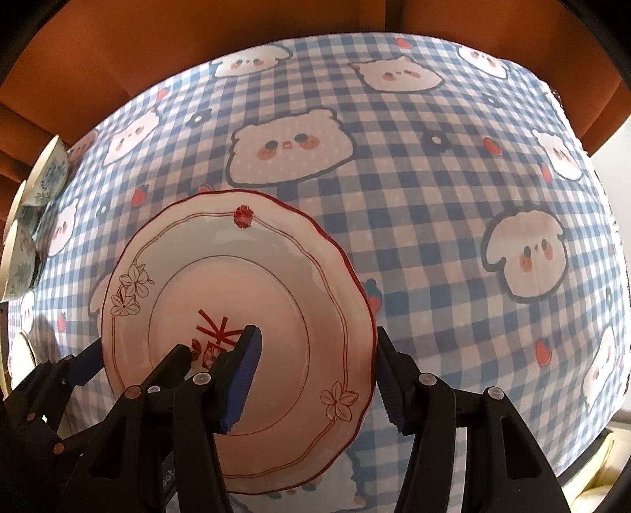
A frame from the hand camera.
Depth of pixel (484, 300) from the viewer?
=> 0.132 m
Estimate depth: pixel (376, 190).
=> 0.157 m
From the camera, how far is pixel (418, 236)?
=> 0.147 m
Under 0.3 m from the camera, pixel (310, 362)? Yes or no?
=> yes
